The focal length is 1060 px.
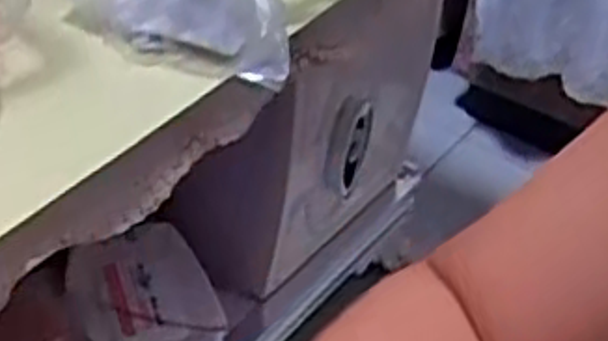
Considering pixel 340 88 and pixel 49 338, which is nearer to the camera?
pixel 49 338

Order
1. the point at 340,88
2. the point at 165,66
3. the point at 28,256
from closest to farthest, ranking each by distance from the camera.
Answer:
1. the point at 28,256
2. the point at 165,66
3. the point at 340,88

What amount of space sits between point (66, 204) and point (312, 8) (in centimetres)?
25.9

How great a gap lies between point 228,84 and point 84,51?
0.094 m

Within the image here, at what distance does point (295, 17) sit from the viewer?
72.6 cm

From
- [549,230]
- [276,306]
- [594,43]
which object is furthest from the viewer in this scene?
[594,43]

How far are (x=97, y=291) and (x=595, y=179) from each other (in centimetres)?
63.7

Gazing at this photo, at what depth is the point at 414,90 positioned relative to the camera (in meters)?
1.076

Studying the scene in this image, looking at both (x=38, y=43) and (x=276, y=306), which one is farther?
(x=276, y=306)

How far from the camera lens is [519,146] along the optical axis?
1.462 m

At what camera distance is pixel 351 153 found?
37.99 inches

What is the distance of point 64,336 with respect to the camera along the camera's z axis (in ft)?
2.575

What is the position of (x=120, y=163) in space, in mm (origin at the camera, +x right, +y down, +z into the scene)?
(-103, -4, 589)

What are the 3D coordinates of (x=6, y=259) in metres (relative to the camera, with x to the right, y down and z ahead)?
(-0.154, 0.047, 0.542)

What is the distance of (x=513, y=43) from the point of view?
4.370ft

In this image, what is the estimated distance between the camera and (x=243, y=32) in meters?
0.663

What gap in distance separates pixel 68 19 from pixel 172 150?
0.130 meters

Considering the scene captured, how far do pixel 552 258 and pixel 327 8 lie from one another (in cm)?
43.5

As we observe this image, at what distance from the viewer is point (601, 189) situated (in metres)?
0.341

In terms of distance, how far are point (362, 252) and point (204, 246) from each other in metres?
0.199

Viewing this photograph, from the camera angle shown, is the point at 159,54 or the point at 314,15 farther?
the point at 314,15

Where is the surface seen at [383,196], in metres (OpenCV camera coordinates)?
(0.085, 0.028, 1.154)

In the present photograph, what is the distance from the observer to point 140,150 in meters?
0.602
